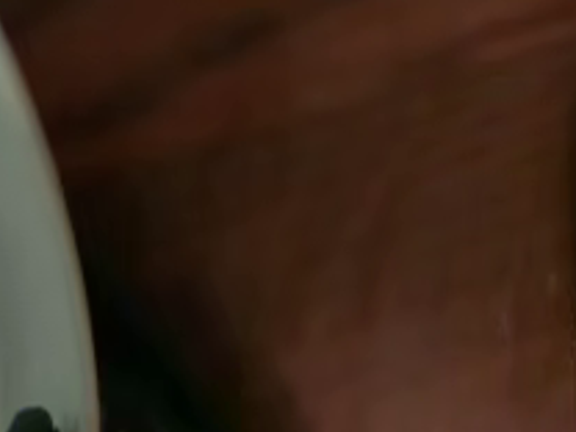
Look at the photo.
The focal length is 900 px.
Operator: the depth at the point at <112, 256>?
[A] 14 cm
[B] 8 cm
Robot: [A] 14 cm
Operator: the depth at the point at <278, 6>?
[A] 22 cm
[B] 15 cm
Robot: [B] 15 cm
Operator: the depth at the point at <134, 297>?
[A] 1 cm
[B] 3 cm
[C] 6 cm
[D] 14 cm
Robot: [D] 14 cm
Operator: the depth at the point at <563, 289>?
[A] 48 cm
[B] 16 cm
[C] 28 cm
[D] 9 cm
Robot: [B] 16 cm
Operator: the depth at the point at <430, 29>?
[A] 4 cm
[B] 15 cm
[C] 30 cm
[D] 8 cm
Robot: [B] 15 cm
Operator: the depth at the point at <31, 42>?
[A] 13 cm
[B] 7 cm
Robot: [A] 13 cm
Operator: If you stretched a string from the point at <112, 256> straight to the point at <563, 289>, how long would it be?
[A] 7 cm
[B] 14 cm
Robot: [A] 7 cm
